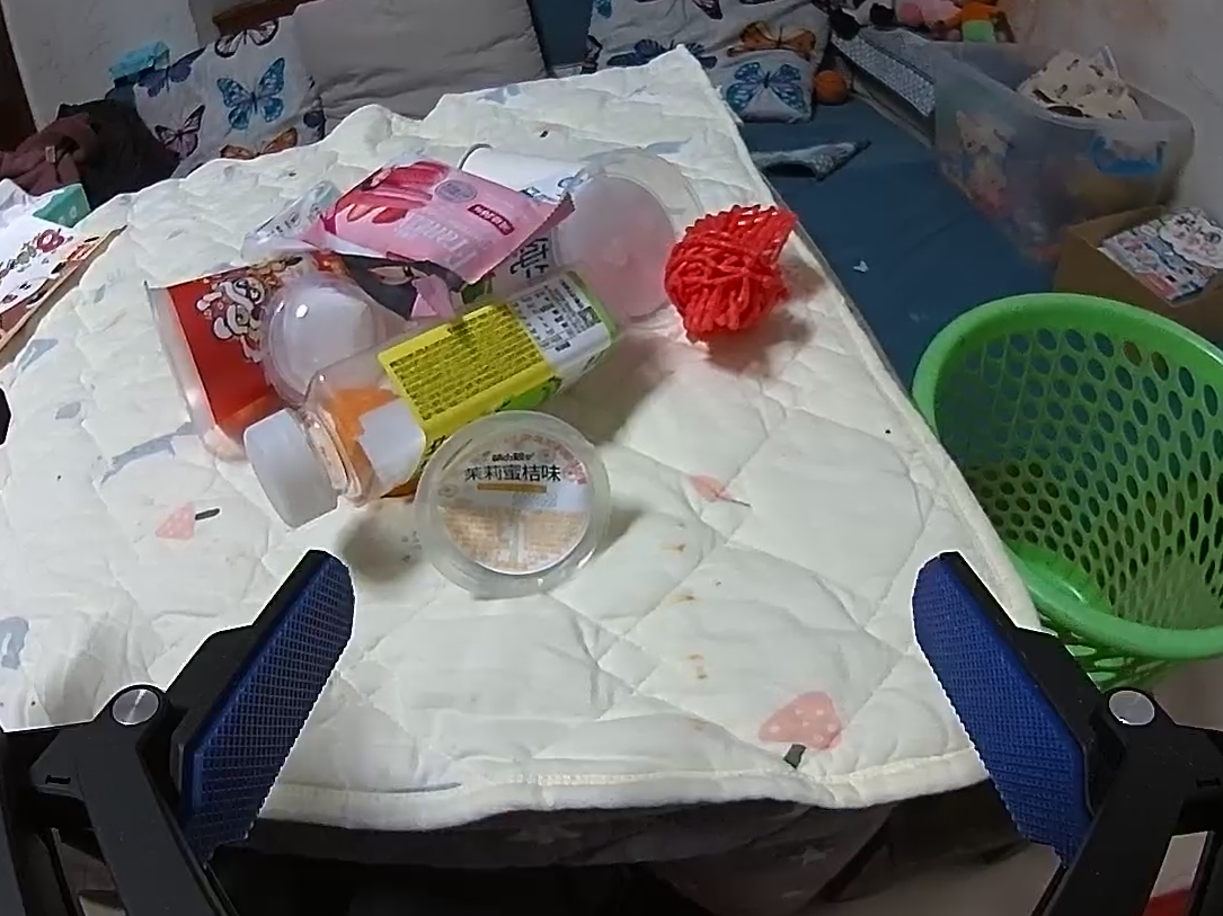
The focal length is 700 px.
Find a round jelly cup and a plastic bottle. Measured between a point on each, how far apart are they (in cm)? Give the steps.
Round jelly cup: at (512, 504), depth ≈ 24.3 cm
Plastic bottle: at (448, 385), depth ≈ 24.4 cm
Offset in the image plane ≈ 4.8 cm
Depth offset = 24.4 - 24.3 = 0.1 cm
Total distance = √(offset in the image plane² + depth offset²) = √(4.8² + 0.1²) = 4.8 cm
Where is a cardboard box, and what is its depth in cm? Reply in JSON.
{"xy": [1169, 261], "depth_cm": 75.1}
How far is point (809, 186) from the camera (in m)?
1.172
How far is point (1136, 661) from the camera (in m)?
0.238
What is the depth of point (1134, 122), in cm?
75.4
